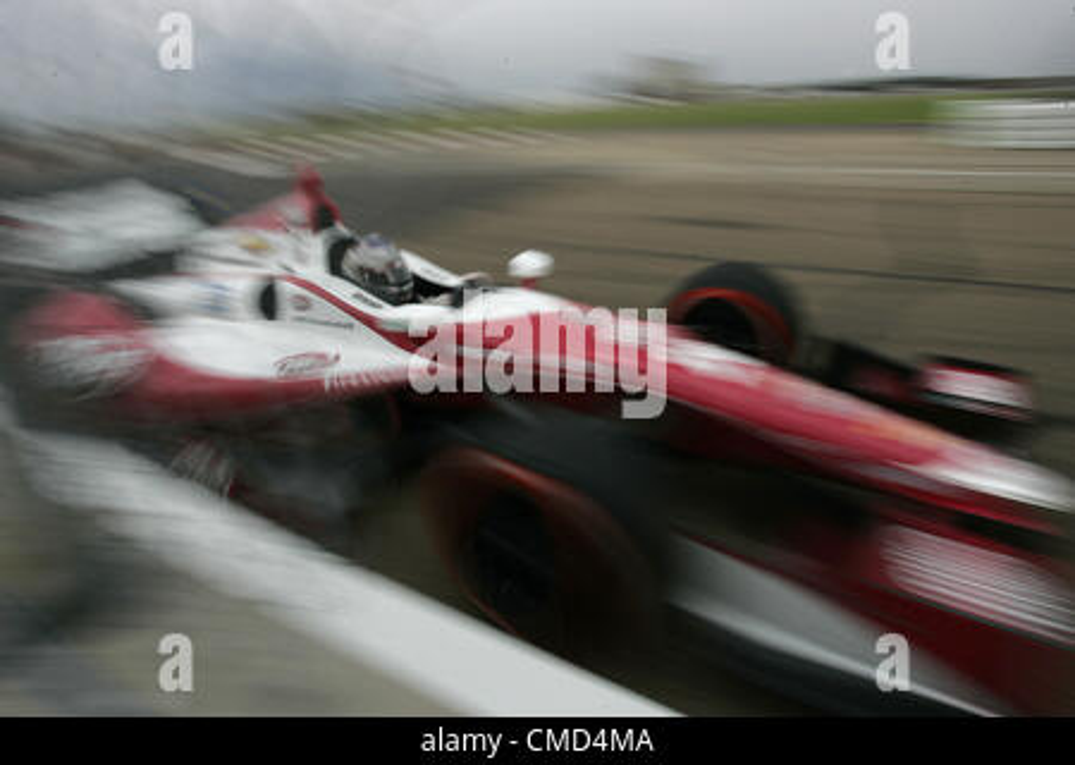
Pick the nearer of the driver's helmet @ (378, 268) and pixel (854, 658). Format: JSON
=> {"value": "pixel (854, 658)"}
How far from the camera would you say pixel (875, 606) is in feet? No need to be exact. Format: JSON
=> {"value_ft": 8}
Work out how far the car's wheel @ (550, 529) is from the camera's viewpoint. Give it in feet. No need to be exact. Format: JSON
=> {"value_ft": 8}
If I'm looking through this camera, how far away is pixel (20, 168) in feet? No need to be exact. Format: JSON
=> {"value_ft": 7}
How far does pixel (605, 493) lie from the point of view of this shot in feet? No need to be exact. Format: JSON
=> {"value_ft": 8}
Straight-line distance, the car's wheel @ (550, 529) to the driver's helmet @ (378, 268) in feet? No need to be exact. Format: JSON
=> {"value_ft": 5}
